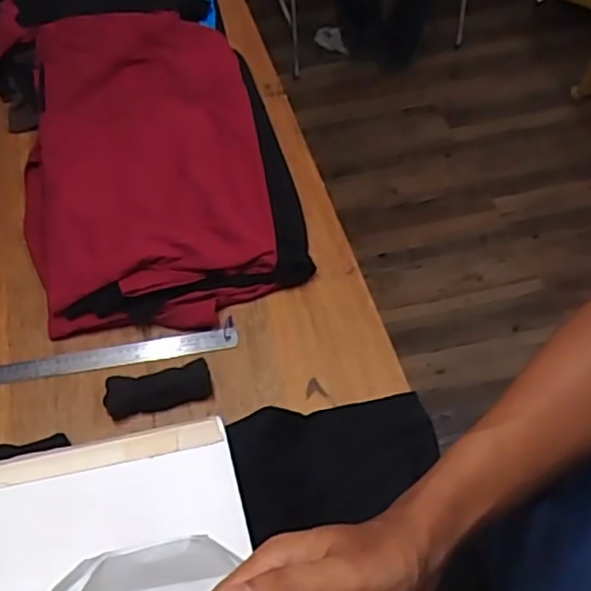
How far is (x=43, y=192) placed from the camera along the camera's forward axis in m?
0.892

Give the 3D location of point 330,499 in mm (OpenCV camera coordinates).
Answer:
(36, 219, 700)

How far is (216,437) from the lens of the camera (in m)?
0.577

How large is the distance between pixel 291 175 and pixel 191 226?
178 mm

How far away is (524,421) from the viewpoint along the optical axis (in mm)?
408

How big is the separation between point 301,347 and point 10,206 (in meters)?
0.500

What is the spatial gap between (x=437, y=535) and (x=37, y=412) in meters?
0.539

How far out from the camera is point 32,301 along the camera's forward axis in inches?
33.16

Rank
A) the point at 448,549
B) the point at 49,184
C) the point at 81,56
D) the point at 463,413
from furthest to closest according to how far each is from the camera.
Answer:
the point at 463,413, the point at 81,56, the point at 49,184, the point at 448,549

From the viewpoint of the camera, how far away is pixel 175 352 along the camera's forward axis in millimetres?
814

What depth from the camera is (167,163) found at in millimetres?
944

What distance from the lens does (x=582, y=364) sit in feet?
1.368

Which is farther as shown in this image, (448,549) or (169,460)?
(169,460)

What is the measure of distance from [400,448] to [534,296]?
48.71 inches

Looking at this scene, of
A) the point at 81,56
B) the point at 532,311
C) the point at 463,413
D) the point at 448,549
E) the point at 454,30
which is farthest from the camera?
the point at 454,30

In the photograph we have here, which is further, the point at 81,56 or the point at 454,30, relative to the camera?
the point at 454,30

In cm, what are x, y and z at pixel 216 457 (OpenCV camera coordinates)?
(-7.0, 14.2, 56.3)

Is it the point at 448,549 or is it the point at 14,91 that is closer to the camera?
the point at 448,549

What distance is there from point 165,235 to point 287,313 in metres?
0.192

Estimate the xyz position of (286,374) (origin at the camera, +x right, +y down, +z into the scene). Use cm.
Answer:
(-1.2, 9.8, 80.2)

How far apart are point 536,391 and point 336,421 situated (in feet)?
1.157

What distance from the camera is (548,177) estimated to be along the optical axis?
2.122m

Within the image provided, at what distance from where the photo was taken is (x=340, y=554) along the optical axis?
13.09 inches
